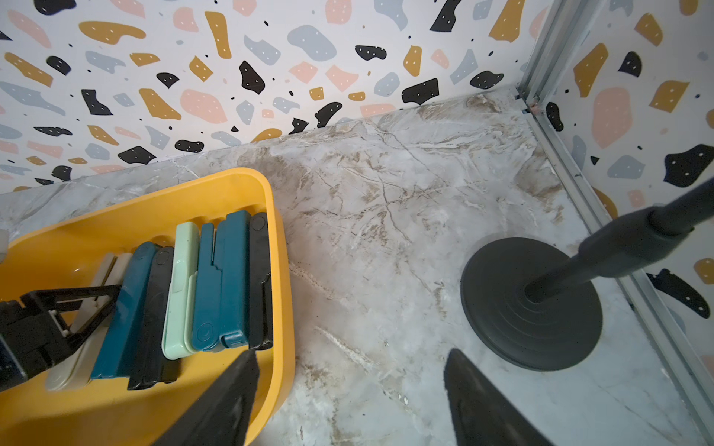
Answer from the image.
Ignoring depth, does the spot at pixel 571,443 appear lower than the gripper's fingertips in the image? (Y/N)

Y

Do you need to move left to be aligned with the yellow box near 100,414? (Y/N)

Y

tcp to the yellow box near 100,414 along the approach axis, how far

0.084 metres

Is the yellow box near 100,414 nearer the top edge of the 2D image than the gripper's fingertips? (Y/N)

N

